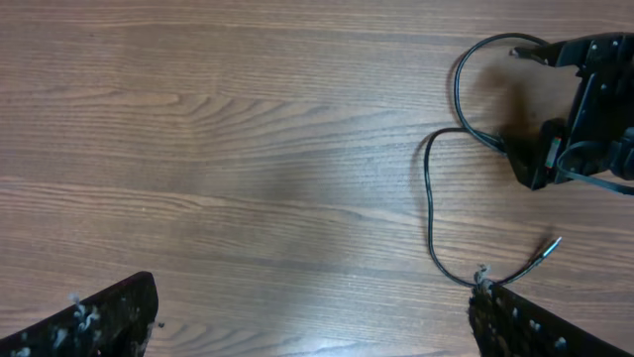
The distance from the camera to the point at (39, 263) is 0.41 m.
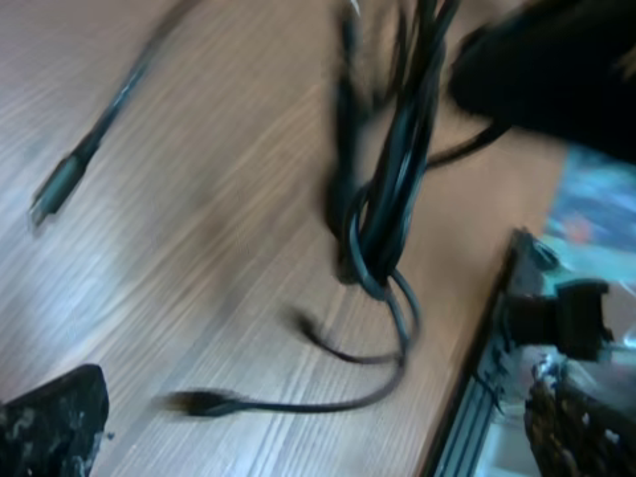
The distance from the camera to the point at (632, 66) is 0.09 m.
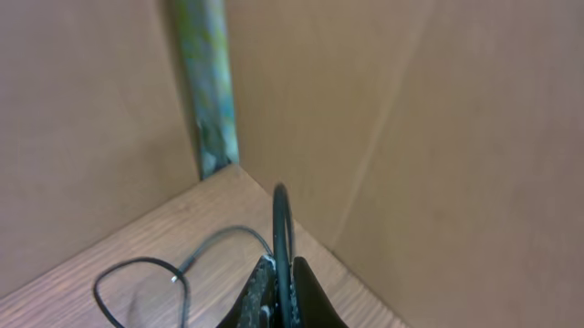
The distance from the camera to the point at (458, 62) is 0.17 m.
